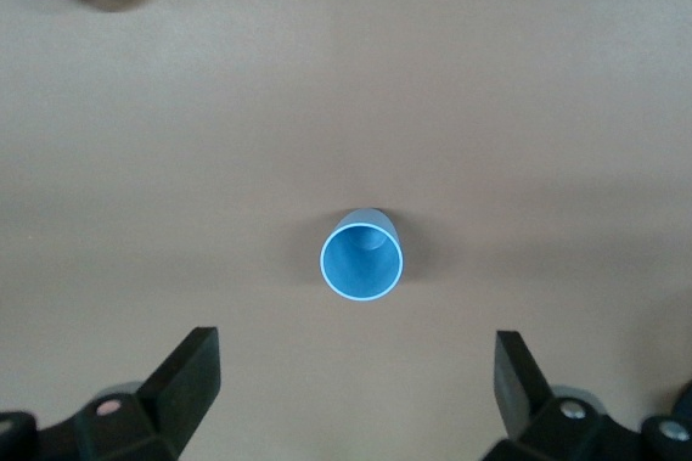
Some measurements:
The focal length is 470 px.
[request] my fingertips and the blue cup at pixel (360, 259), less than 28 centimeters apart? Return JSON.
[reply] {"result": false}
